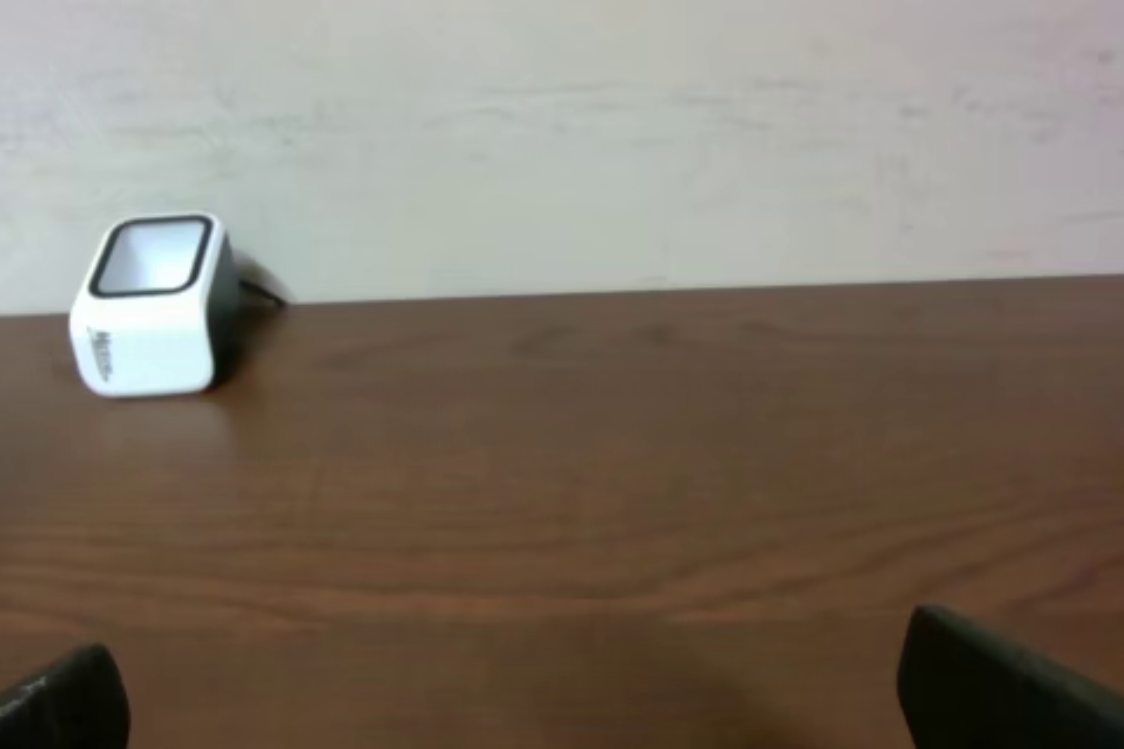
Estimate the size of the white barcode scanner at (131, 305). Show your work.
Physical size ≈ 10.3 cm
Opposite edges: (73, 305), (237, 305)
Size in pixels = 237 - 73 = 164 px
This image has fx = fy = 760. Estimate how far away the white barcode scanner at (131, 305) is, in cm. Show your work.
Depth = focal length * physical size / size in pixels = 760 * 10.3 / 164 = 47.7 cm
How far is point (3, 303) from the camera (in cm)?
62.7
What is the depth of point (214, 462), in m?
0.428
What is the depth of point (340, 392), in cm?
48.9
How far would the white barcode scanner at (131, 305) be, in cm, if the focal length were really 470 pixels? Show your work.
Depth = focal length * physical size / size in pixels = 470 * 10.3 / 164 = 29.5 cm
